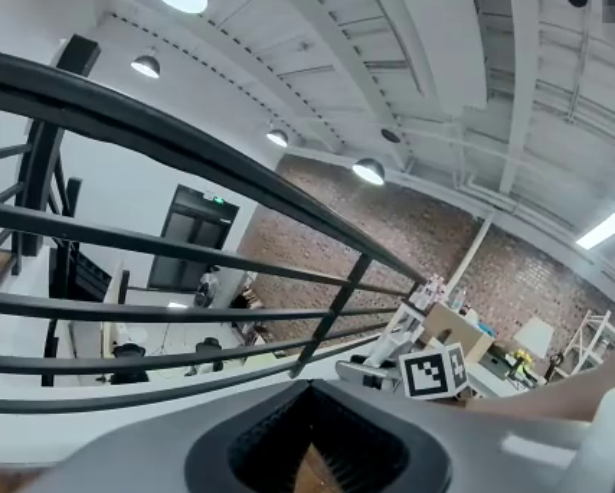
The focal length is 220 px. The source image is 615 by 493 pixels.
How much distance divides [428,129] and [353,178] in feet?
6.890

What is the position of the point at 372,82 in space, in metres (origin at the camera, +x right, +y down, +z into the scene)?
(0.847, -2.181, 2.535)

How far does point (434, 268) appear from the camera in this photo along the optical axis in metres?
3.383

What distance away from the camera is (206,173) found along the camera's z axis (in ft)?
1.322

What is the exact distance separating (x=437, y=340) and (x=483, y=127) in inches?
112.45

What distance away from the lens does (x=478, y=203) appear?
10.019 ft

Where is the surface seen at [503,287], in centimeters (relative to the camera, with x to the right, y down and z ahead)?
(298.2, 52.9, 262.8)

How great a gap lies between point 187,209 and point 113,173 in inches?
79.66

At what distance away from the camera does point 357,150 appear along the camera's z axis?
16.546 ft

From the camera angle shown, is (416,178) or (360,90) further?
(416,178)

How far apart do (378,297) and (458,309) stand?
258.2cm

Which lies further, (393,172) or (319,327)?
(393,172)

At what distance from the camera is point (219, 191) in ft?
18.486

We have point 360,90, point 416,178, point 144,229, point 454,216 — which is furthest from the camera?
point 144,229

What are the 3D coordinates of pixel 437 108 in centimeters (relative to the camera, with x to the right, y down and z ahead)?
(166.3, -183.0, 241.6)

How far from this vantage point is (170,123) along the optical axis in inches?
12.19

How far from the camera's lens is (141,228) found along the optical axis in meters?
4.574

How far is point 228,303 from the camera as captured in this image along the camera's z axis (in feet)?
19.694

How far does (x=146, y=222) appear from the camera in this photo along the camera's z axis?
4599mm

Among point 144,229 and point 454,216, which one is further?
point 144,229

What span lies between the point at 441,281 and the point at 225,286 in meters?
5.908

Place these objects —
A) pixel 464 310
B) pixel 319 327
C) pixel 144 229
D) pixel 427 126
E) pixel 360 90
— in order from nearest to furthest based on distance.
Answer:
pixel 319 327 < pixel 464 310 < pixel 360 90 < pixel 427 126 < pixel 144 229

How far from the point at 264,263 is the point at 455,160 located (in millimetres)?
3381
